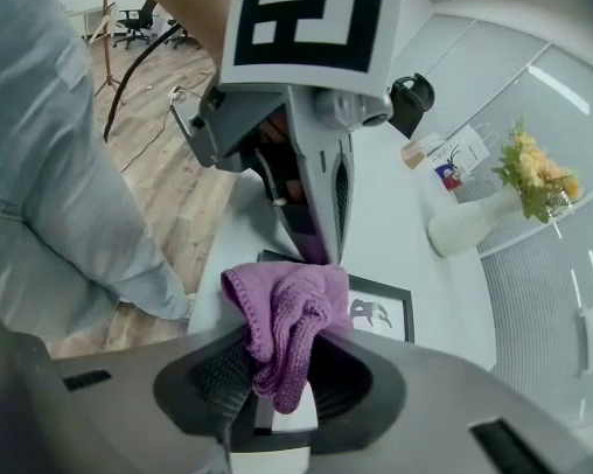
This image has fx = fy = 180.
Q1. From the point at 190,239, how far is the purple fabric cloth at 286,313?
(A) 1.885 meters
(B) 1.296 meters
(C) 0.891 meters
A1. C

Q2. In terms of distance from the camera, by what margin does the point at 190,239 exceed the purple fabric cloth at 286,313?
(A) 0.717 meters
(B) 0.421 meters
(C) 1.218 meters
(D) 2.072 meters
A2. A

Q3. Figure out whether the point at 252,246 or the point at 343,262 is nearer the camera.
(A) the point at 252,246
(B) the point at 343,262
A3. A

Q4. Which has the larger distance to the camera, the point at 412,315 or the point at 344,214?
(A) the point at 412,315
(B) the point at 344,214
A4. A

Q5. Compute the depth of the point at 190,265 in camera coordinates.
(A) 0.452 meters
(B) 2.122 meters
(C) 1.267 meters
(D) 0.757 meters
A5. D

Q6. How far off is the point at 190,265 from the point at 344,214?
(A) 0.417 meters
(B) 0.836 meters
(C) 0.208 meters
(D) 1.675 meters
A6. B

Q7. Give the depth of the point at 181,116 relative to the camera.
(A) 0.154 meters
(B) 0.230 meters
(C) 0.104 meters
A7. C

Q8. The point at 412,315 to the point at 343,262, how far?
(A) 0.250 meters
(B) 0.125 meters
A8. B

